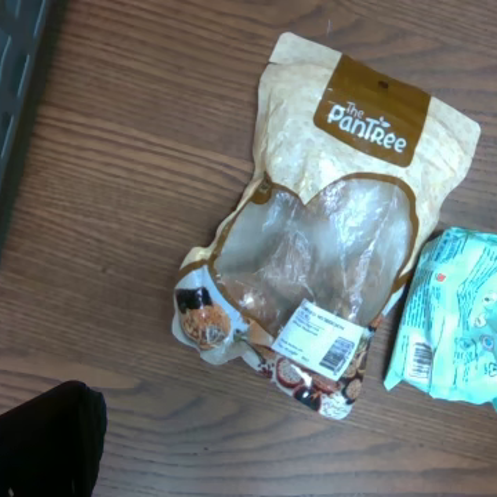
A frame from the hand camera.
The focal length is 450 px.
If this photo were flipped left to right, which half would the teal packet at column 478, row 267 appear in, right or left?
left

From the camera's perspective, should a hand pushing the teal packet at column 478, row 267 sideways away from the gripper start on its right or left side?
left

